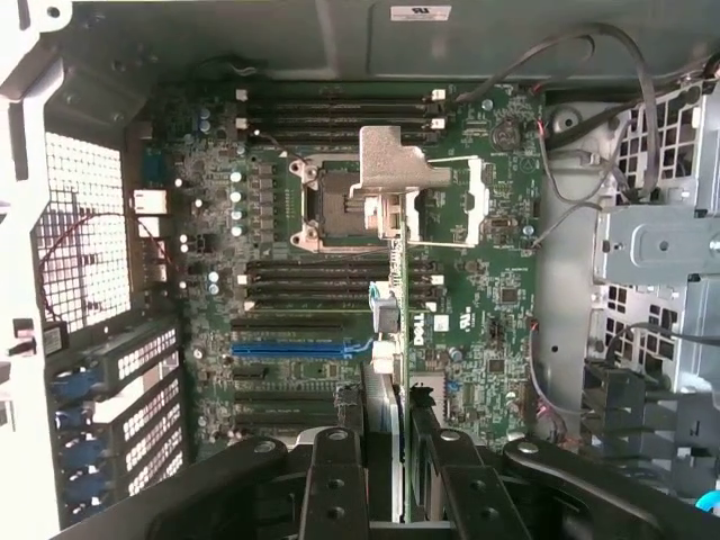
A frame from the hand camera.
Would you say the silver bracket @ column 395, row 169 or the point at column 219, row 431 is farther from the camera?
the point at column 219, row 431
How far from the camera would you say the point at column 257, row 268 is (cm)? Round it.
about 34 cm
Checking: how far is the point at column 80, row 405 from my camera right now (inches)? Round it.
about 10 in
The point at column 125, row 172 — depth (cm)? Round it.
about 31 cm
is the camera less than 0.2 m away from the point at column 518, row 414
no
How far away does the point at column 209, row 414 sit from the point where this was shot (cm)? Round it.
about 37 cm
